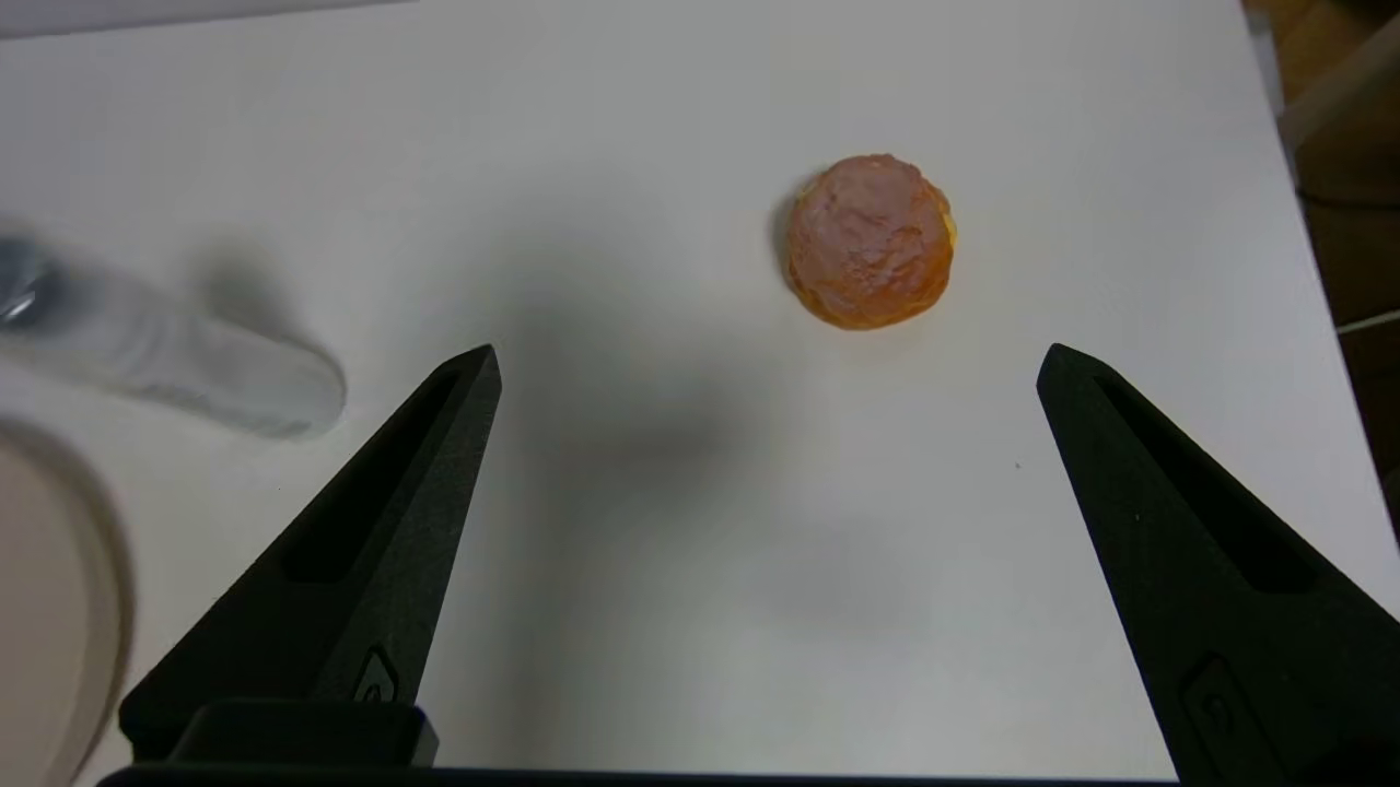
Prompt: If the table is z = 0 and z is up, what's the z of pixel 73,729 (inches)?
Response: 0.9 inches.

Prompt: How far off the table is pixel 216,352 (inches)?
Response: 3.3 inches.

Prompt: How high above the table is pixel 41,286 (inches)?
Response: 5.8 inches.

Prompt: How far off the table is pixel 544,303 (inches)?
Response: 0.0 inches.

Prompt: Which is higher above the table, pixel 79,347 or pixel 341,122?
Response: Pixel 79,347.

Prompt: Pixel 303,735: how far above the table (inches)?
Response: 10.3 inches.

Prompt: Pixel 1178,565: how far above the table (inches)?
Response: 9.2 inches.

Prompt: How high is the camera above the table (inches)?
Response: 12.8 inches.

